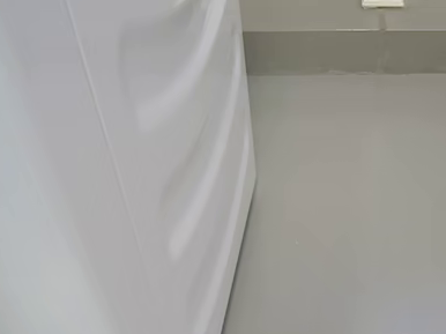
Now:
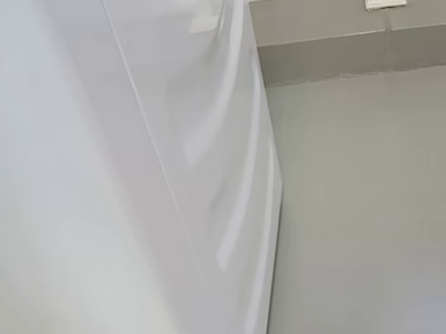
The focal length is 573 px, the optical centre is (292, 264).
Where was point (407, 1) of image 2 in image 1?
[404, 4]
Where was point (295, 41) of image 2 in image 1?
[283, 30]
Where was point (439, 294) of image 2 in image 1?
[410, 310]
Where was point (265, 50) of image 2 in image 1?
[250, 36]
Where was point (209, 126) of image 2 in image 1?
[174, 95]
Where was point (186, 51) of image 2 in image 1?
[153, 3]
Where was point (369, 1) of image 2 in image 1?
out of view
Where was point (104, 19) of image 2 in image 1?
out of view
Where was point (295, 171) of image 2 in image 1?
[270, 165]
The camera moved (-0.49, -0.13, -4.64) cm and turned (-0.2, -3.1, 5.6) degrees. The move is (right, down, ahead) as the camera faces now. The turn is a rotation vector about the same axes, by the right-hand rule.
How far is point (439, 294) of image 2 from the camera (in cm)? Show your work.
Match in image 1: (410, 310)
Lens distortion: small
Corrected for the turn = (410, 310) rotated by (0.2, 3.1, -5.6) degrees = (447, 295)
Shift in x = 447 - 439 = 8 px, too small to triangulate
Depth: about 58.2 cm
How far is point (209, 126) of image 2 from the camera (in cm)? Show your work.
Match in image 1: (174, 95)
Lens distortion: small
Corrected for the turn = (174, 95) rotated by (0.2, 3.1, -5.6) degrees = (190, 105)
Shift in y = 105 - 126 = -21 px
Pixels from centre = 105 - 264 = -159 px
Depth = (focal length * move down - pixels from centre * move ahead) / shift = (573 * (-0.13) - (-159) * (-4.64)) / (-21) = (-74.49 - 737.76) / (-21) = -812.25 / (-21) = 38.7 cm
